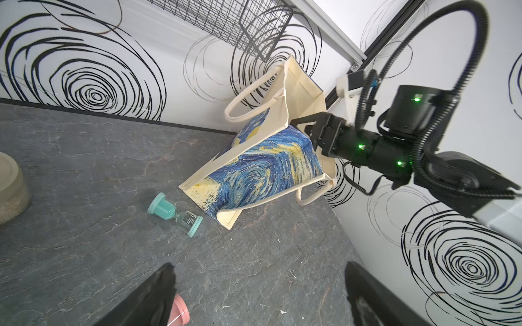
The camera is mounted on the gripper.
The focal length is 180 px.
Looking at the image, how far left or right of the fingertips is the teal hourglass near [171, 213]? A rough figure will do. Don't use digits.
left by eighteen centimetres
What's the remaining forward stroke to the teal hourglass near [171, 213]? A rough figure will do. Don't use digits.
twenty-three centimetres
